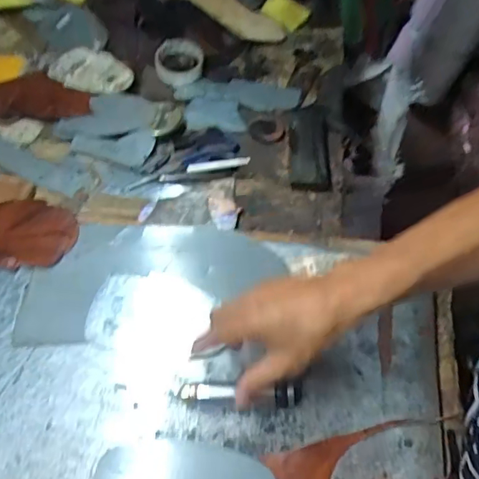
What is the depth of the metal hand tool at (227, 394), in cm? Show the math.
Edge pixels: (176, 396), (302, 394)
Real span across the line of sight ≈ 12.0 cm
Apparent span = √((302 - 176)² + (396 - 394)²) = 126 px
Focal length ≈ 490 px
Depth = focal length × real span / apparent span = 490 × 12.0 / 126 = 46.7 cm
